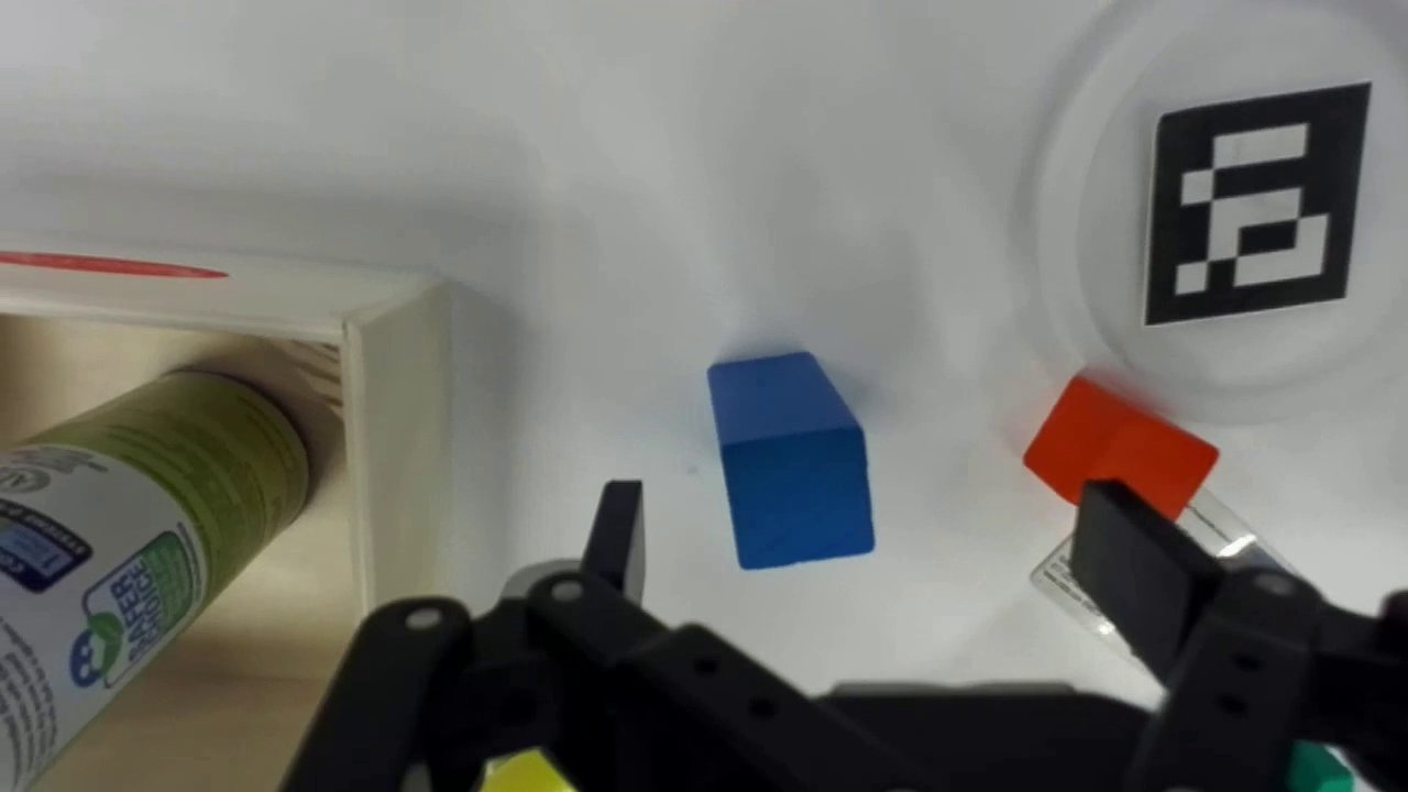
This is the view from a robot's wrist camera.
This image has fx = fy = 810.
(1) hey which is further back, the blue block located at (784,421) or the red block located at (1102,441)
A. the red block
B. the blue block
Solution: A.
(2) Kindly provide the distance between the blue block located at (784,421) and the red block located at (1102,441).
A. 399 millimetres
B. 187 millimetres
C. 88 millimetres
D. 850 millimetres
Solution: C.
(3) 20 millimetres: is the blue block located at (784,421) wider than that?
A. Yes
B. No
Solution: A.
